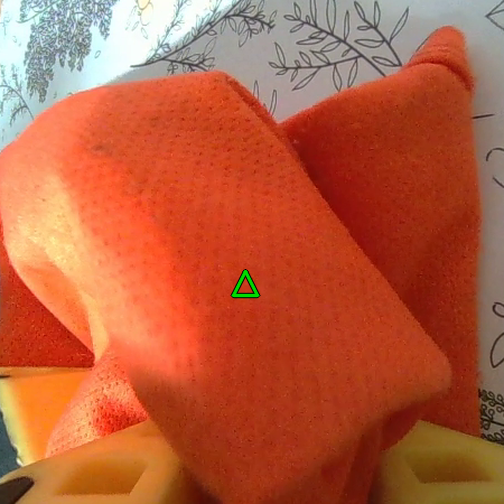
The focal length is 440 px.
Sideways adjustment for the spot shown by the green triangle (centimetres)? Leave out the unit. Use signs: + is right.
-0.5
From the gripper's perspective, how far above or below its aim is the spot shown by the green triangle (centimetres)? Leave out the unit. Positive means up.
4.0
